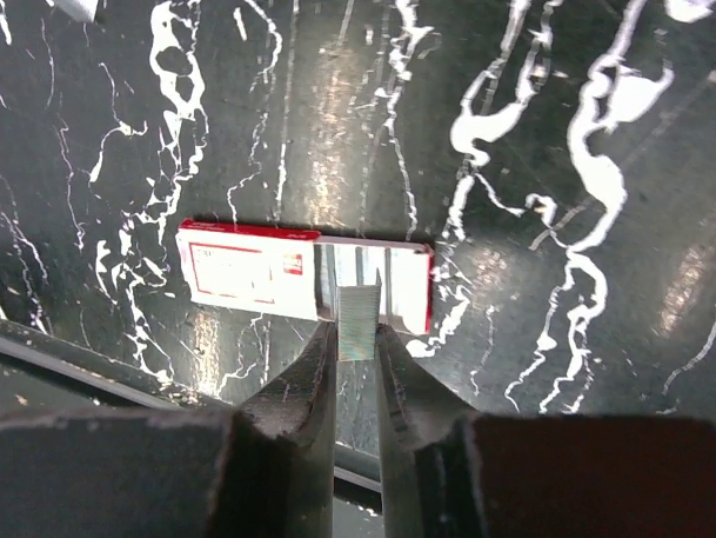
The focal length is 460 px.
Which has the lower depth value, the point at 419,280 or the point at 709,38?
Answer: The point at 709,38
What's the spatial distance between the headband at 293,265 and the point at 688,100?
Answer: Headband not found
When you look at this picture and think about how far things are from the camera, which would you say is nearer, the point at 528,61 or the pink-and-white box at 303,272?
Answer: The point at 528,61
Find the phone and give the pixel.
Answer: Not found
